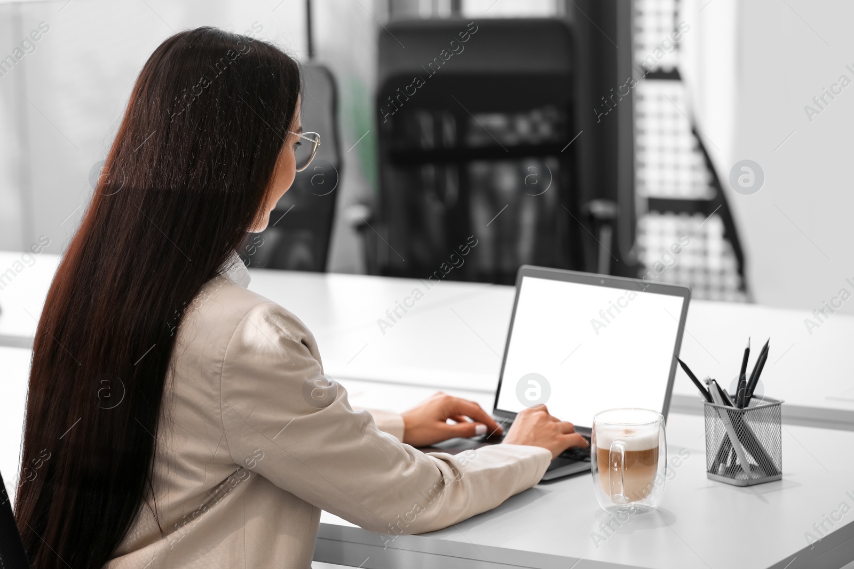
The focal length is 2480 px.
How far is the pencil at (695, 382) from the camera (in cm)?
318.2
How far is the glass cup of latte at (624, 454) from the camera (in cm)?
306.1
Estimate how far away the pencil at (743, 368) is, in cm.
316.4
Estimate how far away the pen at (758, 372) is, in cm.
316.6
